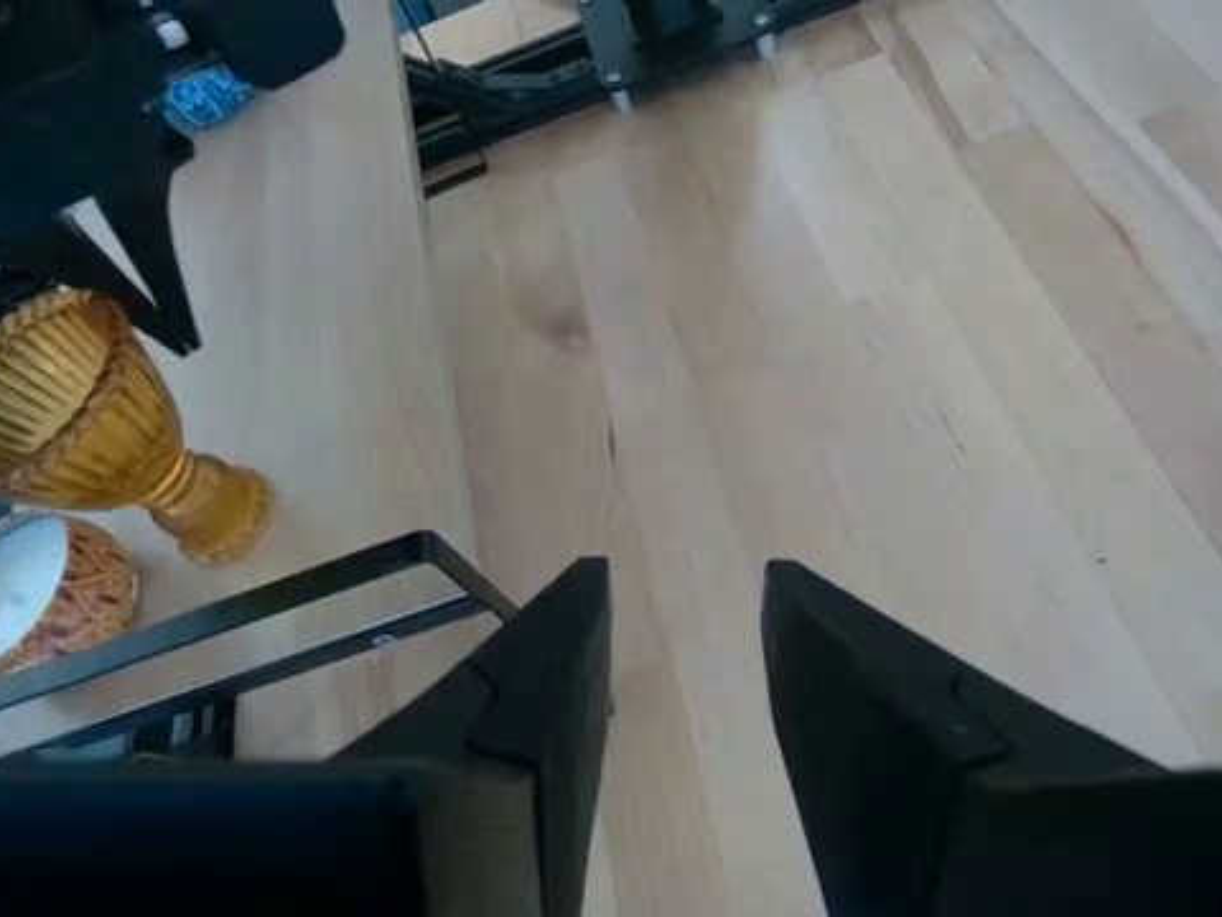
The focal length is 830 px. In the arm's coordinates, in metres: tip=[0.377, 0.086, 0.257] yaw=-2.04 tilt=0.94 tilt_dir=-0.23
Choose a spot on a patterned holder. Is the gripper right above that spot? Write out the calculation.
Patterned holder: pixel (92, 607)
Spot straight below the gripper: (845, 835)
Gap right in the picture ≈ -0.225 m
Gap up in the picture ≈ 0.056 m
Picture right, in the arm's axes = (cos(yaw), sin(yaw)) = (cos(-2.04), sin(-2.04)) = (-0.452, -0.892)
Picture up, in the arm's axes = (-sin(yaw), cos(yaw)) = (0.892, -0.452)
Move = gap right · picture right + gap up · picture up = -0.225 · (-0.452, -0.892) + 0.056 · (0.892, -0.452) = (0.152, 0.175) m
New position = tip + move = (0.377, 0.086) + (0.152, 0.175) = (0.529, 0.261) m
Length of the move = √(0.152² + 0.175²) = 0.232 m
Lined up (within 0.02 m)? 0.232 ≥ 0.02, so no
